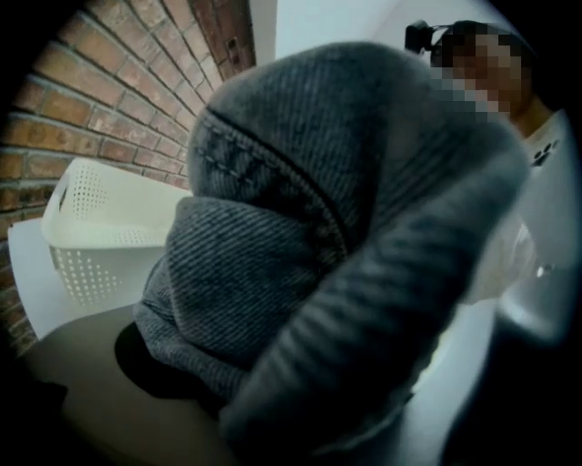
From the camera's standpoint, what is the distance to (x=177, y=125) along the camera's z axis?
0.31 metres

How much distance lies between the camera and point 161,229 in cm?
32.0

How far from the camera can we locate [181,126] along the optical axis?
1.071 ft

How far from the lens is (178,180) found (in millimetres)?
489

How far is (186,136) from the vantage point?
383 millimetres

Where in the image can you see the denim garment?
[300,245]
